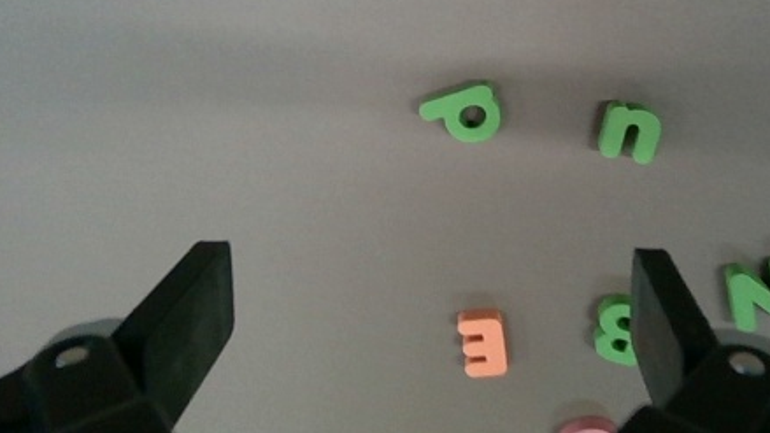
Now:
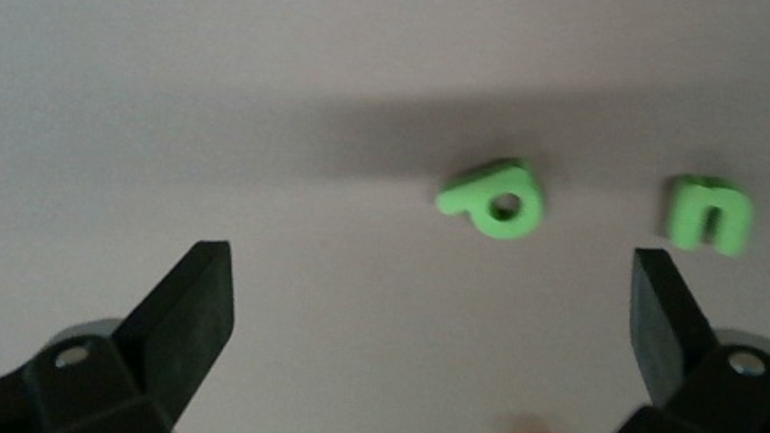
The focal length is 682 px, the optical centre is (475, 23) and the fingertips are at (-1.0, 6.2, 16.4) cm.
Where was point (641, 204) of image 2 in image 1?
[578, 120]
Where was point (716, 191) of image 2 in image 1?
[635, 112]
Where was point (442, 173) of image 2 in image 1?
[424, 90]
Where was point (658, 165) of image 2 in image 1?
[594, 92]
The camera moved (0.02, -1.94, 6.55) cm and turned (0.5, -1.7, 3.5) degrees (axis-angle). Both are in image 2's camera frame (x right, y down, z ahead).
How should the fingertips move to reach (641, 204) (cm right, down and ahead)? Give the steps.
Match in image 1: (578, 120)
Lens distortion: small
Without the rotation = (578, 120) rotated by (-0.5, 1.7, -3.5) degrees = (605, 119)
Parallax in y = 119 - 204 = -85 px
Pixels from centre = 119 - 23 = 96 px
Depth = (focal length * move down - pixels from centre * move ahead) / parallax = (682 * (-1.94) - 96 * 6.55) / (-85) = (-1323.08 - 628.8) / (-85) = -1951.88 / (-85) = 23.0 cm
Right of the camera = (x - centre x) * depth / focal length = (641 - 475) * 23.0 / 682 = 5.6 cm
Down from the camera = (y - centre y) * depth / focal length = (204 - 23) * 23.0 / 682 = 6.1 cm
From the fingertips = (right, down, depth) - fingertips = (5.6, 6.1, 23.0) - (-1.0, 6.2, 16.4) = (6.6, -0.1, 6.6) cm
Between the fingers? no
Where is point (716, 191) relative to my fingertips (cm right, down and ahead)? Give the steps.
Match in image 1: (635, 112)
Lens distortion: small
Without the rotation = (635, 112) rotated by (-0.5, 1.7, -3.5) degrees = (662, 108)
Parallax in y = 108 - 191 = -83 px
Pixels from centre = 108 - 23 = 85 px
Depth = (focal length * move down - pixels from centre * move ahead) / parallax = (682 * (-1.94) - 85 * 6.55) / (-83) = (-1323.08 - 556.75) / (-83) = -1879.83 / (-83) = 22.6 cm
Right of the camera = (x - centre x) * depth / focal length = (716 - 475) * 22.6 / 682 = 8.0 cm
Down from the camera = (y - centre y) * depth / focal length = (191 - 23) * 22.6 / 682 = 5.6 cm
From the fingertips = (right, down, depth) - fingertips = (8.0, 5.6, 22.6) - (-1.0, 6.2, 16.4) = (9.0, -0.6, 6.2) cm
Between the fingers? no
